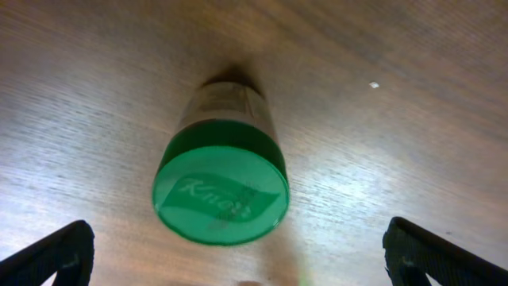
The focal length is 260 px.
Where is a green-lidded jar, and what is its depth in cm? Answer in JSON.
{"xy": [221, 198], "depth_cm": 12.0}
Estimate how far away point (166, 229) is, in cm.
25.2
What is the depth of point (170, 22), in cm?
15.5
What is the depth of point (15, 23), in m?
0.151
